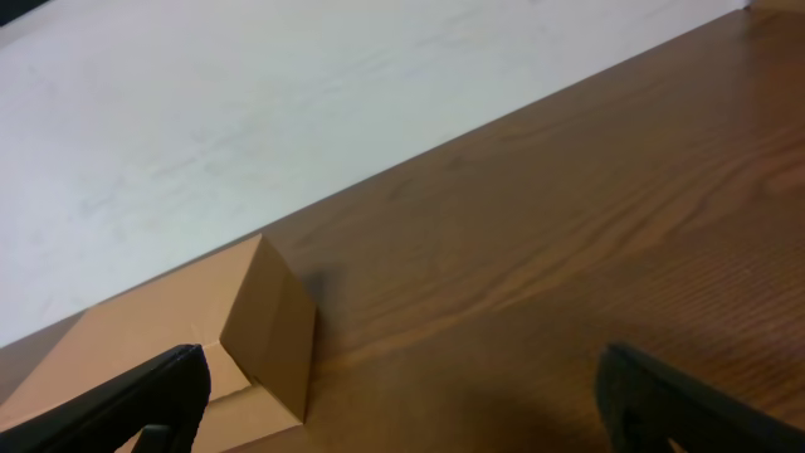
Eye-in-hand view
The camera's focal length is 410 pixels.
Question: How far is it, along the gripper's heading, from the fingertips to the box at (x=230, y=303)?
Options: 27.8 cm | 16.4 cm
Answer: 16.4 cm

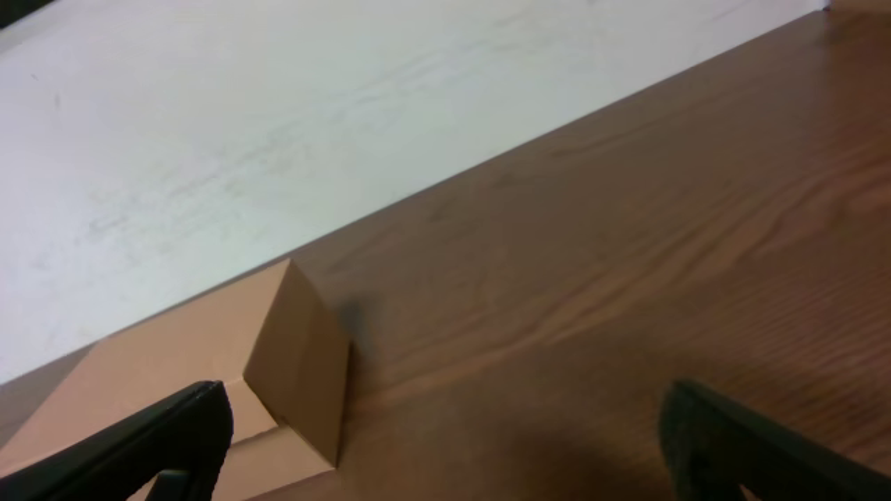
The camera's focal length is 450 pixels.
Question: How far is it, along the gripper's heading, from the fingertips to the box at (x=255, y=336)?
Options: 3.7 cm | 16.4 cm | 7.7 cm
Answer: 16.4 cm

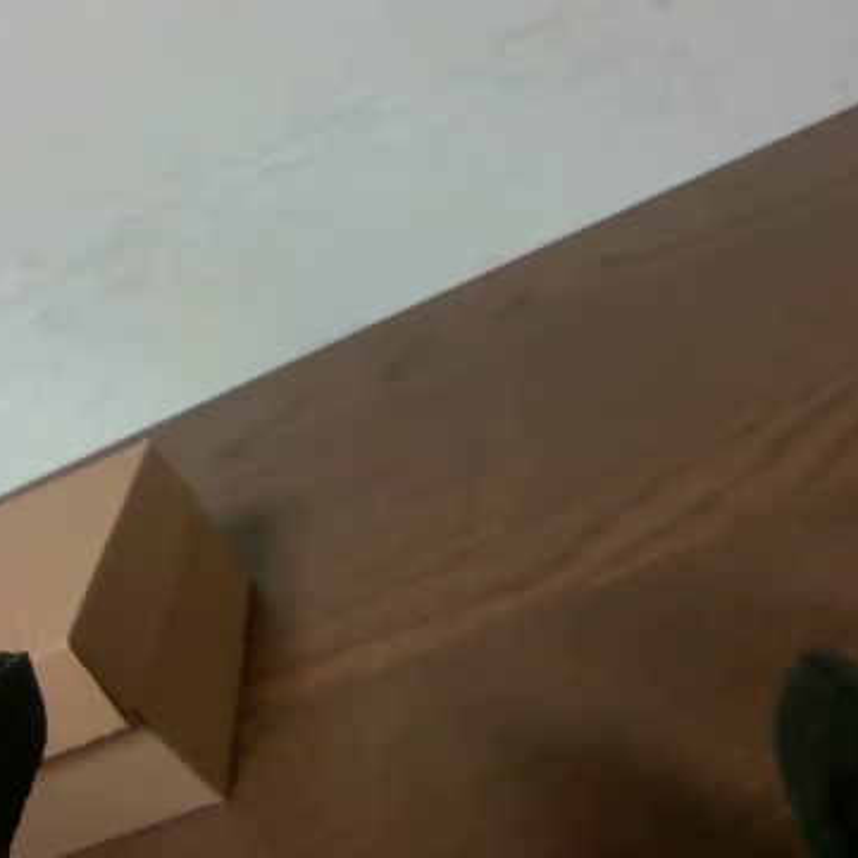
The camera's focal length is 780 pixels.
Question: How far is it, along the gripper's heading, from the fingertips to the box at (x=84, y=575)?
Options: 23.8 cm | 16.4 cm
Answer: 16.4 cm

